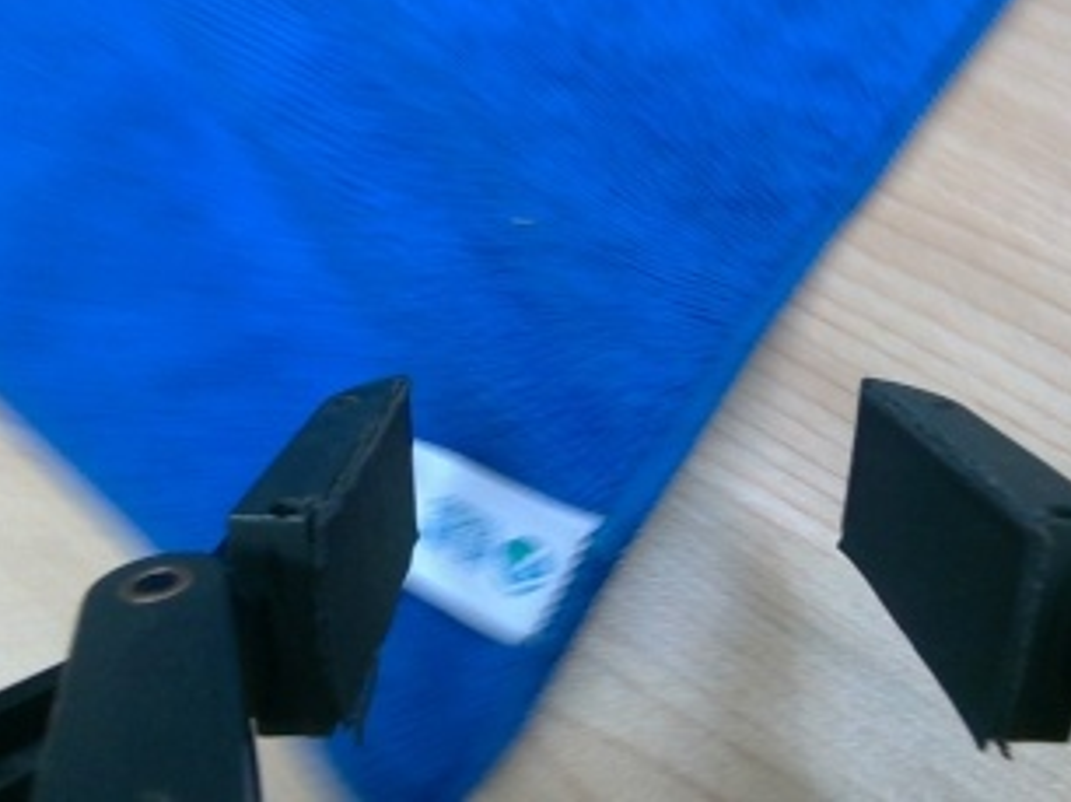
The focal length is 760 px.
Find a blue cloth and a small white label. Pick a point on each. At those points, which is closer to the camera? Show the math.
Blue cloth: pixel (225, 187), depth ≈ 16.0 cm
Small white label: pixel (502, 537), depth ≈ 13.0 cm
Comparison: 13.0 < 16.0
Answer: small white label
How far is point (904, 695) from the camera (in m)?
0.12
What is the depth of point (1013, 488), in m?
0.07
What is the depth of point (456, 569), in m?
0.13
